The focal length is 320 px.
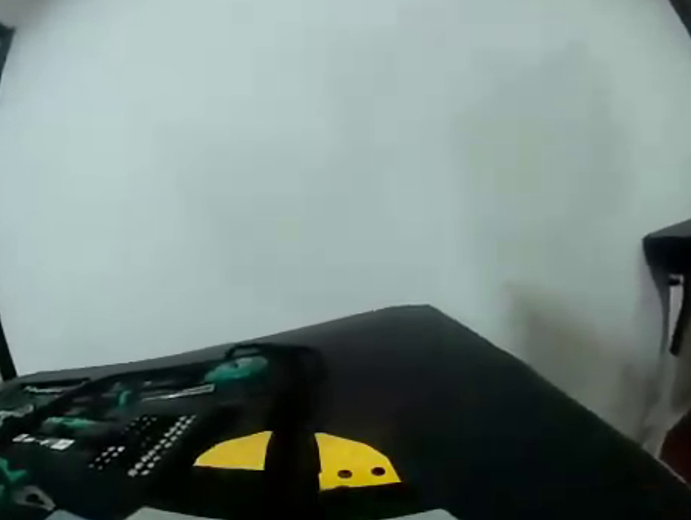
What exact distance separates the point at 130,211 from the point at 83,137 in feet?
0.905

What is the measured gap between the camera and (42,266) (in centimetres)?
55.4

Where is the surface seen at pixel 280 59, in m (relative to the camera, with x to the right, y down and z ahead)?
(-0.113, -0.411, 0.546)

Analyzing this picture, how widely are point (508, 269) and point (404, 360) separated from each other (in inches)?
16.38

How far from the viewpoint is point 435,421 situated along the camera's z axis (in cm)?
15.8

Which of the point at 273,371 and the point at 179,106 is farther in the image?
the point at 179,106

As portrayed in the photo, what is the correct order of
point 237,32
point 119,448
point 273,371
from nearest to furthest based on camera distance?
point 119,448 → point 273,371 → point 237,32

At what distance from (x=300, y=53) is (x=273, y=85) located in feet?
0.303

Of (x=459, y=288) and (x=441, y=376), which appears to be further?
(x=459, y=288)

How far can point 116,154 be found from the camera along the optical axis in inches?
21.59

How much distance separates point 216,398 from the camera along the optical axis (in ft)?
0.714

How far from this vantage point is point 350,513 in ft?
0.187

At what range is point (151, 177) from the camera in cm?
55.3

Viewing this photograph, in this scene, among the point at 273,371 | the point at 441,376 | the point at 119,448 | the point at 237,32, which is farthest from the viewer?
the point at 237,32

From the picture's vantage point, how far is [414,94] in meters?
0.553

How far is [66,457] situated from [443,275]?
1.937 feet

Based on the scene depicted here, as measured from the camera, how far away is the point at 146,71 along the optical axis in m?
0.540

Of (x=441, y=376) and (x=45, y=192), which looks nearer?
(x=441, y=376)

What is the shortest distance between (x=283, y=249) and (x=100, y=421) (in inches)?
16.60

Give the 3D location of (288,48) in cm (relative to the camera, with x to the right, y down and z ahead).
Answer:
(-9.8, -43.7, 54.5)

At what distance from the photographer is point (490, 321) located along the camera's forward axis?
577 millimetres

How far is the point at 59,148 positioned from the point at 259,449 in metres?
0.918

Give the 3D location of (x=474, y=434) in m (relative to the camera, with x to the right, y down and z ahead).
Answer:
(0.071, 0.087, 0.138)
